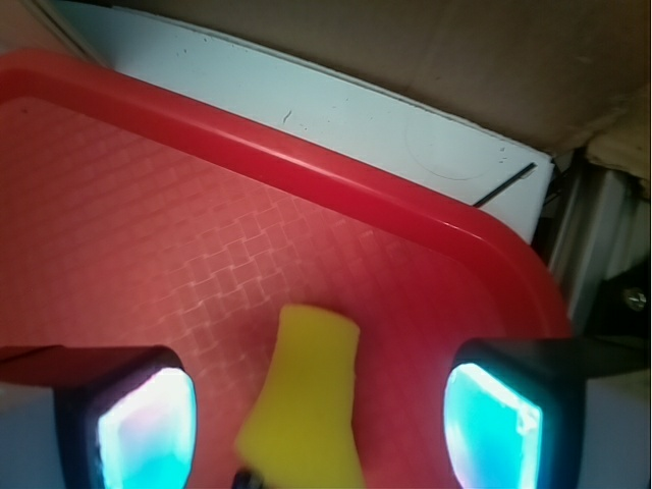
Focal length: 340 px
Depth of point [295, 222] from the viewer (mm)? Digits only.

138

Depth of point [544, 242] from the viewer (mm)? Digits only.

147

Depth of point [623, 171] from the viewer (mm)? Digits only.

131

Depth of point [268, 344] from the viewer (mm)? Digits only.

132

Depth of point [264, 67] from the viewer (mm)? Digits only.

152

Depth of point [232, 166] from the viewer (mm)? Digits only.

139

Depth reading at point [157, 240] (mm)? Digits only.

137

